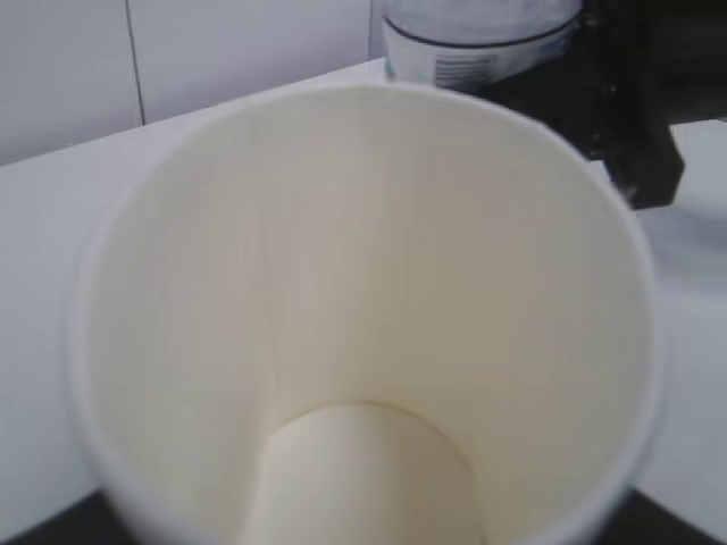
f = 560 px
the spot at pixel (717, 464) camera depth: 7.5 inches
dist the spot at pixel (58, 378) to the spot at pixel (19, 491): 1.8 inches
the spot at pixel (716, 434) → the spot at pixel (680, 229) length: 6.7 inches
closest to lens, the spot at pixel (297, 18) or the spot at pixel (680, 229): the spot at pixel (680, 229)
